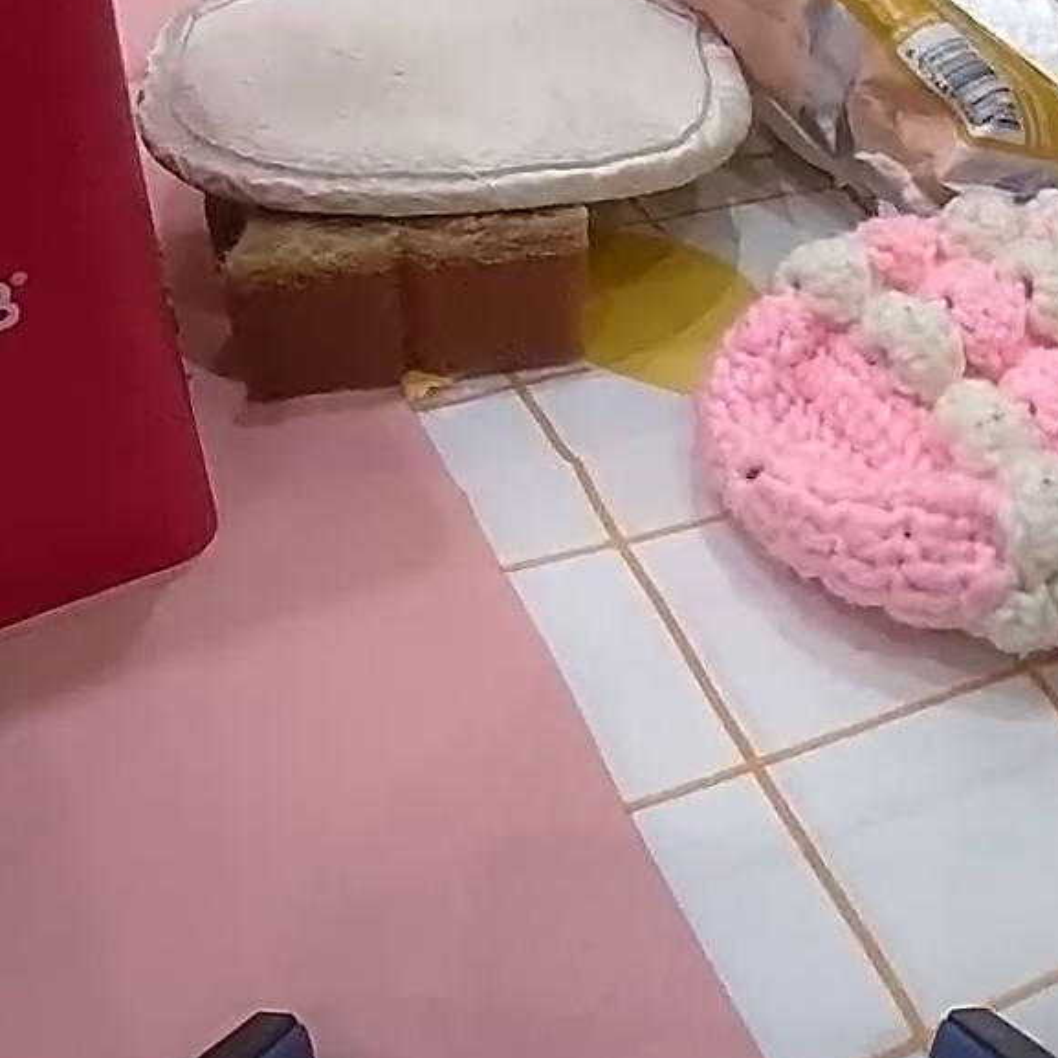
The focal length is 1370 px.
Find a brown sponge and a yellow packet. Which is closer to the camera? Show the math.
Brown sponge: at (334, 301), depth ≈ 23.4 cm
Yellow packet: at (873, 70), depth ≈ 26.0 cm
Comparison: 23.4 < 26.0
Answer: brown sponge
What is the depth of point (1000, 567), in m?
0.194
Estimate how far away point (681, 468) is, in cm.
23.7
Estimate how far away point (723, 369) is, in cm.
22.6
